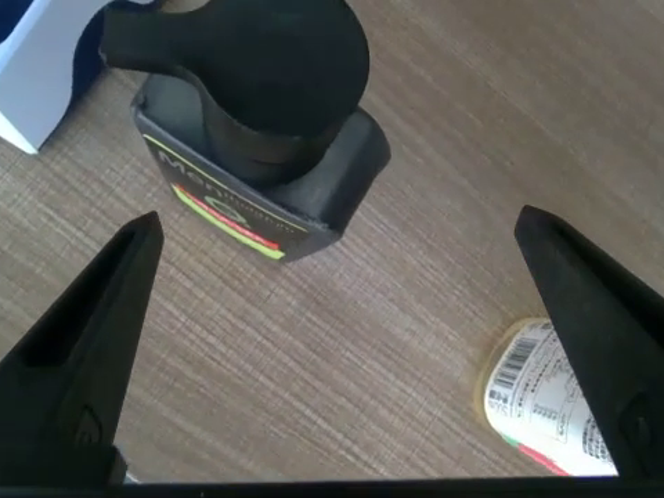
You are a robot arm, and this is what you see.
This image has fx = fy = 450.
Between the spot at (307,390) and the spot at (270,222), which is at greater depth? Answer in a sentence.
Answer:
Between the spot at (307,390) and the spot at (270,222), the greater distance from the camera belongs to the spot at (307,390).
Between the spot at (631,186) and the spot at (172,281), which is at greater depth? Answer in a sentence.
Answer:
Between the spot at (631,186) and the spot at (172,281), the greater distance from the camera belongs to the spot at (631,186).
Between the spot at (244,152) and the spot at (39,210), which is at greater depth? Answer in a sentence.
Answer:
Between the spot at (244,152) and the spot at (39,210), the greater distance from the camera belongs to the spot at (39,210).
